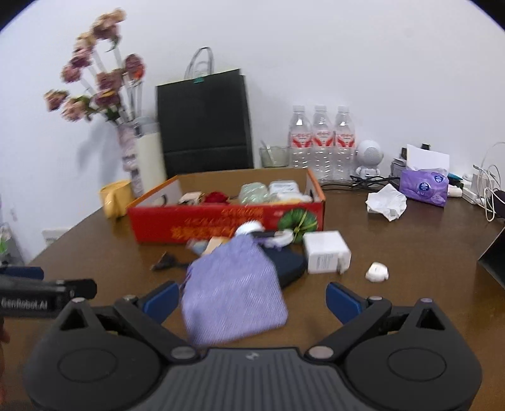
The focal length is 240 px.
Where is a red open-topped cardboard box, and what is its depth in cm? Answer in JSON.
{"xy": [220, 221], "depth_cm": 35.0}
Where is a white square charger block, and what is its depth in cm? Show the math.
Location: (326, 256)
Opposite edges: (304, 253), (350, 251)
Span in the image = sqrt((350 - 304)**2 + (253 - 251)**2) = 46 px
Real span ~ 5.9 cm
Depth = focal length * real span / span in the image = 240 * 5.9 / 46 = 30.8 cm
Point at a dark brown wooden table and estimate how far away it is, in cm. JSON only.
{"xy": [410, 253], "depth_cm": 30.9}
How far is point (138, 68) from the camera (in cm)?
40.9
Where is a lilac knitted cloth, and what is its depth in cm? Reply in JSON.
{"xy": [233, 300], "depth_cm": 22.2}
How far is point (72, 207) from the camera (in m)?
0.840
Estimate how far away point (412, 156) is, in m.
0.506
